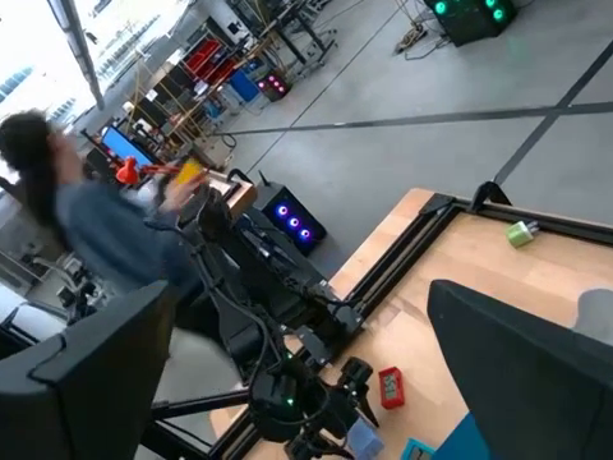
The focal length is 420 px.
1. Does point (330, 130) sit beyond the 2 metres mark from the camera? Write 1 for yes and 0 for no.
1
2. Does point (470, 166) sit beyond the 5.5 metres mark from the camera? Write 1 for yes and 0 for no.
0
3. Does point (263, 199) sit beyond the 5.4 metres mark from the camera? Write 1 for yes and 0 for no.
0
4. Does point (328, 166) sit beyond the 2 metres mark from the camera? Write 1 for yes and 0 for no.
1
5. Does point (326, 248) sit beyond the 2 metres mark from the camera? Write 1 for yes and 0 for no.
1
